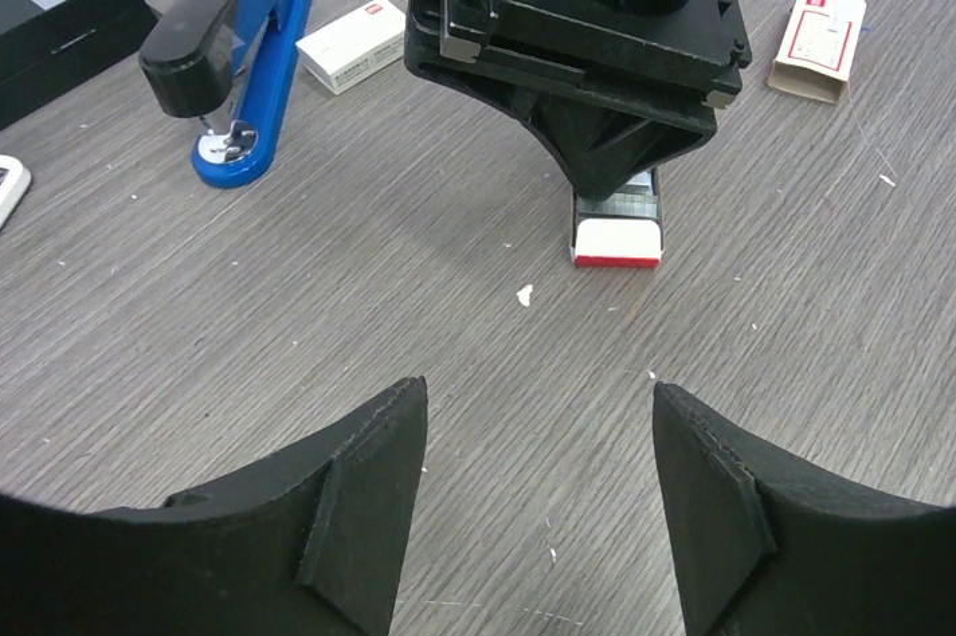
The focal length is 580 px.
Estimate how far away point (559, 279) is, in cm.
25.2
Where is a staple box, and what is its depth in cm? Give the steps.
Location: (811, 63)
Edge pixels: (785, 37), (854, 53)
Apparent span = sqrt((854 - 785)^2 + (53 - 37)^2) = 71 px
Real span: about 3.6 cm
Distance from the camera = focal length * real span / apparent span = 580 * 3.6 / 71 = 29.4 cm
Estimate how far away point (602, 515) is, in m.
0.205
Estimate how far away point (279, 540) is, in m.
0.068
